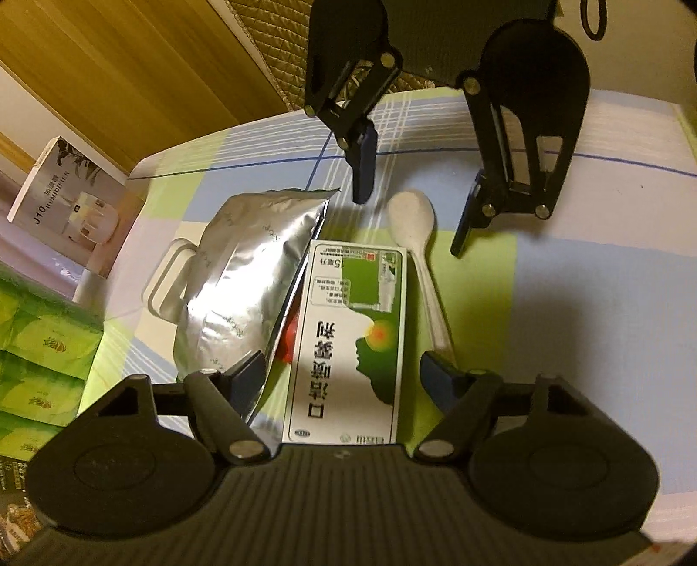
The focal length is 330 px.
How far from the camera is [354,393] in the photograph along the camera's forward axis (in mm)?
139

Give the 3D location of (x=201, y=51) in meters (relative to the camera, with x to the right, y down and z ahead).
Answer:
(-0.324, -0.519, 0.561)

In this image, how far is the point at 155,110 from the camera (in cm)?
49.9

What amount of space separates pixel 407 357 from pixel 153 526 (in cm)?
14.8

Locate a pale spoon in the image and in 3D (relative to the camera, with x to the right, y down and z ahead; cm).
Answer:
(418, 244), at (4.2, -1.9, 17.9)

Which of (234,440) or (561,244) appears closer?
(234,440)

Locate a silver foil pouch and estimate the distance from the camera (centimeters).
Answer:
(244, 288), 17.9 centimeters

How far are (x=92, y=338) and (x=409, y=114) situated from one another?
1.372 ft

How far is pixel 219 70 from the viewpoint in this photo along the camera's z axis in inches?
24.35

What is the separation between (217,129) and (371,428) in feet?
2.370

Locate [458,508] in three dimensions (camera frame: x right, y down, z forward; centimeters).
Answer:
(2.0, 4.0, 4.4)

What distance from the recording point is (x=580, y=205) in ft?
0.510

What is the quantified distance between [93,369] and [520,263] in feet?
1.449

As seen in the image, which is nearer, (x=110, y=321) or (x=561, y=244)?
(x=561, y=244)

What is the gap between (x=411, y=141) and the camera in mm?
232

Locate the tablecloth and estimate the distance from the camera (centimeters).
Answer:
[588, 305], 13.5 centimeters

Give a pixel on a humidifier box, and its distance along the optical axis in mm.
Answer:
(74,200), 296 mm

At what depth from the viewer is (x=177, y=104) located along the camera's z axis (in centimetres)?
54.0

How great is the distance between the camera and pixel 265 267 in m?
0.177

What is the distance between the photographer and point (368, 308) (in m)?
0.155

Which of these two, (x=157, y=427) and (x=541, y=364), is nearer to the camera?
(x=157, y=427)
